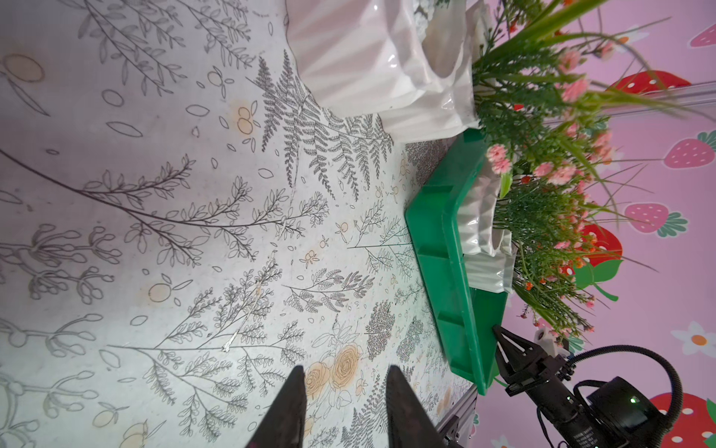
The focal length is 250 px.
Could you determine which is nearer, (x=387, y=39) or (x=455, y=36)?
(x=387, y=39)

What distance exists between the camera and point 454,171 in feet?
0.96

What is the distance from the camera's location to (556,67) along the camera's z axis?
144 mm

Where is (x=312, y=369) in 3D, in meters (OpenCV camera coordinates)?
(-0.031, 0.106, 0.204)

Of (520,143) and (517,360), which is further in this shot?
(517,360)

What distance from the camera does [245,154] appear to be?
0.14 m

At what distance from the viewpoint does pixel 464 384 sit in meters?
0.57

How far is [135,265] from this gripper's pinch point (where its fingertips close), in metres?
0.11

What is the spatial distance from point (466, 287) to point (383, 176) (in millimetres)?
161

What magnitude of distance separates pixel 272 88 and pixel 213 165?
0.06 metres

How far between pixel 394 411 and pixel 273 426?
0.03 meters

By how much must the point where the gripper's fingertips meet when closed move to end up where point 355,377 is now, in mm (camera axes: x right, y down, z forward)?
(5, 86, 155)

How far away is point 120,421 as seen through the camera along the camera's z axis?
0.380ft

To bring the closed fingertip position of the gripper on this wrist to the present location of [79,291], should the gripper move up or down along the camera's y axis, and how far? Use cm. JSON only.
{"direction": "up", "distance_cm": 2.8}

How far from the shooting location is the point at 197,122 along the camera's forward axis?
0.12 meters

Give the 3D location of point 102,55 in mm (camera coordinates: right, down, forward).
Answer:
(-98, -65, 99)

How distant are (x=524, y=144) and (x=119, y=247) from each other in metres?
0.23

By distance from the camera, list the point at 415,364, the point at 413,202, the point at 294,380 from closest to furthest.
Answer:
the point at 294,380 < the point at 413,202 < the point at 415,364

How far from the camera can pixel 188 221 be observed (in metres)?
0.13

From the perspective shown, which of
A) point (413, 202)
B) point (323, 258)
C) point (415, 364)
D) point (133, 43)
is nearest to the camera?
point (133, 43)

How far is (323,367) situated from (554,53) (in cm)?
26.1

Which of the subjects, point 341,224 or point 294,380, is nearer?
point 294,380

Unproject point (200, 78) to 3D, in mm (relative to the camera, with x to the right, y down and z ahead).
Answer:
(-74, -71, 124)

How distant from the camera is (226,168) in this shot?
0.14 m

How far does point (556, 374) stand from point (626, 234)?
1.286 feet

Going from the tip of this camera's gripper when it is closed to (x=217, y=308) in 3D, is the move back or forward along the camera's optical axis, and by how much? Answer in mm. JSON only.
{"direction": "forward", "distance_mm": 48}

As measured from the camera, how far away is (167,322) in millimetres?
125
